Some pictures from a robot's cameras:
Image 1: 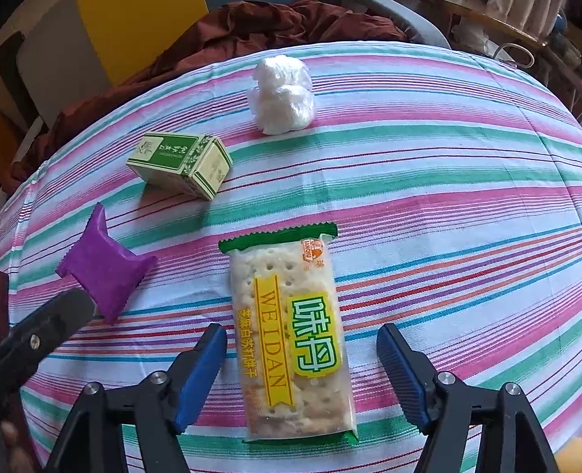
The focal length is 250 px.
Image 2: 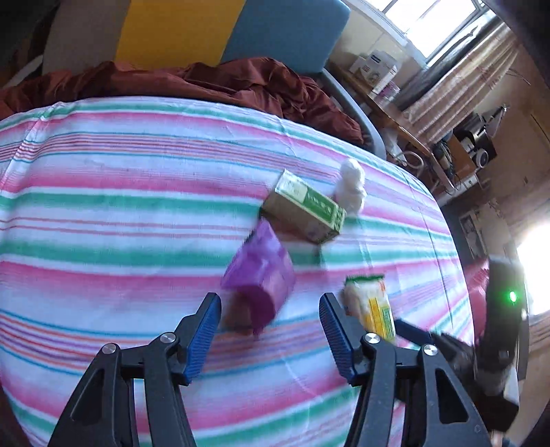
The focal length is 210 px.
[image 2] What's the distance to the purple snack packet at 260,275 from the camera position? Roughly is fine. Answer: The camera is 0.12 m from the purple snack packet at 260,275.
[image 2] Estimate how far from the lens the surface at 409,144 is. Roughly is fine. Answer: Its depth is about 0.82 m.
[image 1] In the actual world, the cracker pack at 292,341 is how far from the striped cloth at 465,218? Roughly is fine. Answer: I get 0.13 m.
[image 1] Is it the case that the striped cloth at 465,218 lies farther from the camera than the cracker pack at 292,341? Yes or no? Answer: yes
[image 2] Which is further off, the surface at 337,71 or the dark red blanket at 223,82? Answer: I think the surface at 337,71.
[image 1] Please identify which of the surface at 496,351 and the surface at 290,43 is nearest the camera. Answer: The surface at 496,351, it seems.
